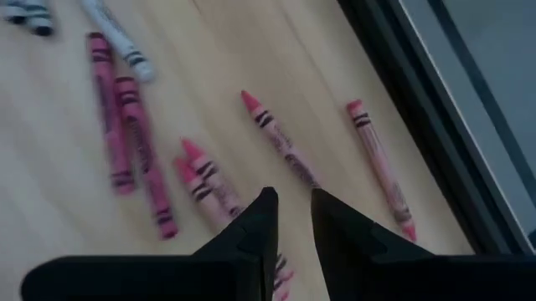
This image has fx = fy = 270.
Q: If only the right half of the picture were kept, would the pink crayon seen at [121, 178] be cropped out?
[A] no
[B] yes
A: [B]
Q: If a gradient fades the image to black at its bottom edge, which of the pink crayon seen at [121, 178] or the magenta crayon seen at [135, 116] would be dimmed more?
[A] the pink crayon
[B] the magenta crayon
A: [A]
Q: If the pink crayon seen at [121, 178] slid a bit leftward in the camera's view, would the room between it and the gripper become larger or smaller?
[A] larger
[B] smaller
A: [A]
